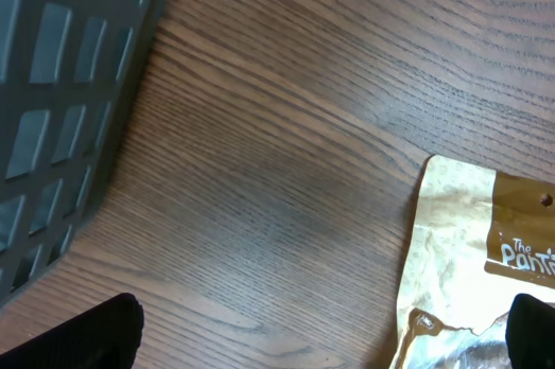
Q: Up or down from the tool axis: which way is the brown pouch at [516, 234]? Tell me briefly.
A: Move the gripper down.
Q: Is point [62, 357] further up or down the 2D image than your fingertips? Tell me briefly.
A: In the 2D image, point [62, 357] appears further down.
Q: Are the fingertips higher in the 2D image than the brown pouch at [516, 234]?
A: No.
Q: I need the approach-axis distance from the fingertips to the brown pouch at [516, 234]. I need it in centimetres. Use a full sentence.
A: Depth-wise, along the approach, the brown pouch at [516, 234] lies in front of the fingers by 10.3cm.
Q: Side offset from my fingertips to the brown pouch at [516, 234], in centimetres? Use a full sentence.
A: To be in line with the brown pouch at [516, 234], the fingertips should slide 11.9cm right.
